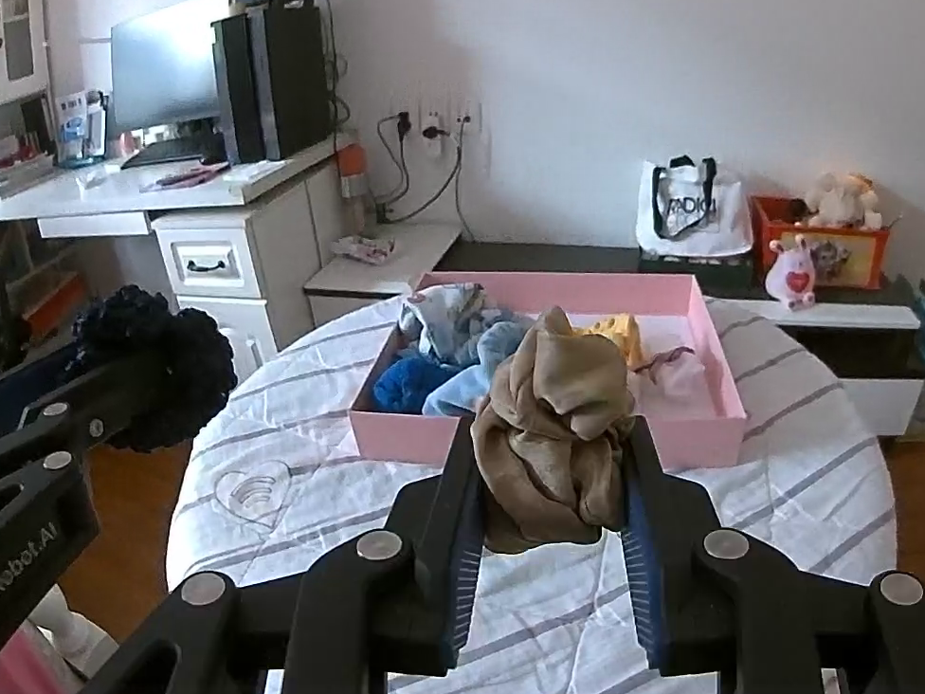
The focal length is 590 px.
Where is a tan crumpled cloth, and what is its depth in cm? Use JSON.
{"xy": [555, 436], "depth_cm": 10.4}
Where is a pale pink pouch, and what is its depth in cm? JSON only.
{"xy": [683, 374], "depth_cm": 45.9}
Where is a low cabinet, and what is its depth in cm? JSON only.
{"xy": [821, 313], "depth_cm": 125.2}
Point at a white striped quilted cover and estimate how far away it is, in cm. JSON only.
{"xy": [536, 626], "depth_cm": 29.2}
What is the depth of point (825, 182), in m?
1.391
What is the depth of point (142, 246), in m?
1.868
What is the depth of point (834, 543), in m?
0.329
